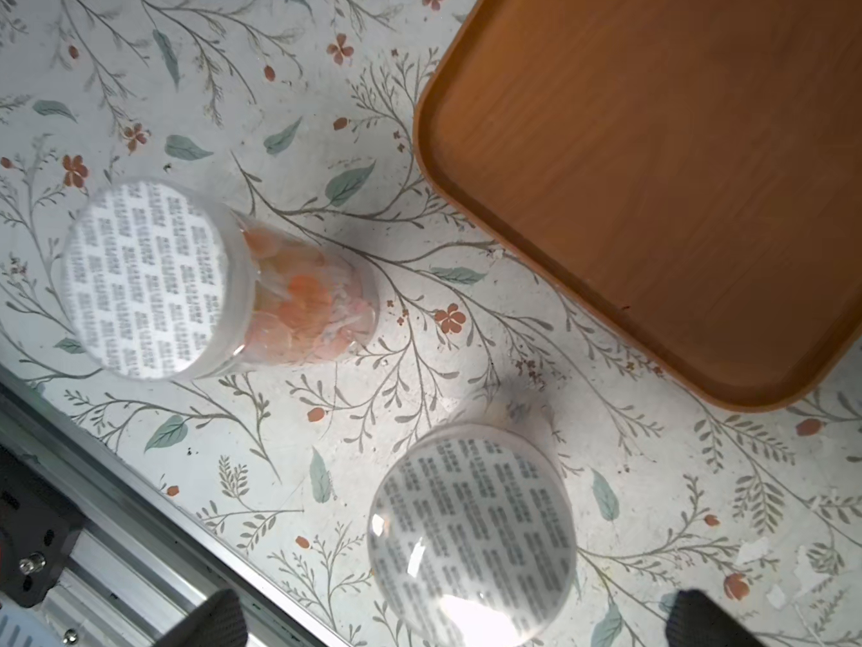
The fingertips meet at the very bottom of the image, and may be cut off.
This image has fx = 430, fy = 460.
[INFO] left or right from the jaws to the jar seen at (192, 289): left
[INFO] up/down move to align with the jar seen at (192, 289) (tool frame): up by 0.053 metres
[INFO] claw alignment to the orange tray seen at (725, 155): right by 0.119 metres / up by 0.081 metres
[INFO] TCP to the jar seen at (192, 289) along tool axis: 0.053 metres
